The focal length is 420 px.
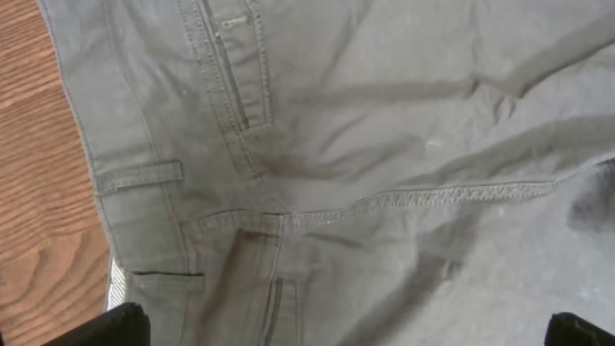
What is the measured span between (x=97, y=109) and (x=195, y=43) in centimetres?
7.6

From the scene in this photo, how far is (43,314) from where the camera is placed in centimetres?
29.9

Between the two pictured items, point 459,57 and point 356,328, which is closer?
point 459,57

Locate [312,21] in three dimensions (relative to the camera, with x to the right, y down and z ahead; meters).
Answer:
(0.004, -0.096, 0.269)

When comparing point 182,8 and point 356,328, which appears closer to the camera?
point 182,8

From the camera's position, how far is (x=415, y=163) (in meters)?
0.277

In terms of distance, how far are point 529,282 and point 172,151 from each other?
0.262 metres

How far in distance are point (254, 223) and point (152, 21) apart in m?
0.142

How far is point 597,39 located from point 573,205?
114mm

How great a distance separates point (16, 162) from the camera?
286mm

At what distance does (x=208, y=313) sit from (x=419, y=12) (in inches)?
9.66

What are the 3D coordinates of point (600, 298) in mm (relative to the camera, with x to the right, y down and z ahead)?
(213, 92, 281)

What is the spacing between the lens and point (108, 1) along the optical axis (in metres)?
0.271

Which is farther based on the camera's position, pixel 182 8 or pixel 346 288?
pixel 346 288

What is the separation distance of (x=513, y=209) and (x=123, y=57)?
0.904ft

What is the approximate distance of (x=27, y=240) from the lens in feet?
0.959

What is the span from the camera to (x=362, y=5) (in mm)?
267

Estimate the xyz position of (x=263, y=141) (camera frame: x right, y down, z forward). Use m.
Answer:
(-0.028, -0.020, 0.278)

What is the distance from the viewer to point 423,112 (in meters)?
0.273

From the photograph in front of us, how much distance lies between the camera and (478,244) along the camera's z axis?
0.932 ft

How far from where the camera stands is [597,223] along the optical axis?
27.3 cm
